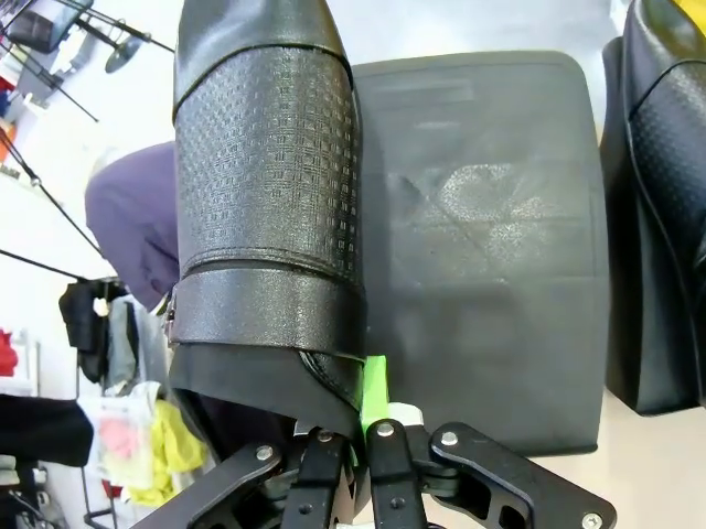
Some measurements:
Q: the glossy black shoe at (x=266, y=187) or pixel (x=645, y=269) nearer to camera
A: The glossy black shoe at (x=266, y=187) is closest.
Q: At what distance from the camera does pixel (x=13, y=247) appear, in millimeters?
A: Approximately 2093 millimeters.
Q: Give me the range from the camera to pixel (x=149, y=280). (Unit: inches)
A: Depth: 30 inches.
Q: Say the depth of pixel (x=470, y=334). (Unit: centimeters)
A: I'd estimate 22 centimeters.
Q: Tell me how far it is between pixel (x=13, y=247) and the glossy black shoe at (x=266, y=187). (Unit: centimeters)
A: I'd say 315 centimeters.
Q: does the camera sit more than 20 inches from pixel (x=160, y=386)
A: yes
